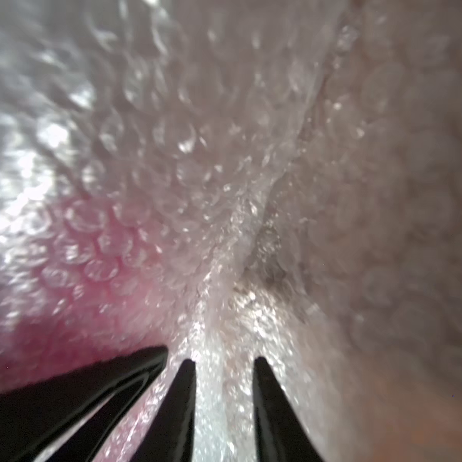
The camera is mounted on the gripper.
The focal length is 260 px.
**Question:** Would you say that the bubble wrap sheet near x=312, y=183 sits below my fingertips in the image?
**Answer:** no

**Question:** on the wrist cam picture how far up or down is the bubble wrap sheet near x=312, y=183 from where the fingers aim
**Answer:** up: 2.4 in

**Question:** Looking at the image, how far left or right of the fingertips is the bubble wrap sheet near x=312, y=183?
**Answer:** right: 1.1 in

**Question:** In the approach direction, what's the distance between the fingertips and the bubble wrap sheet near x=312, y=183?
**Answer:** 0.8 in

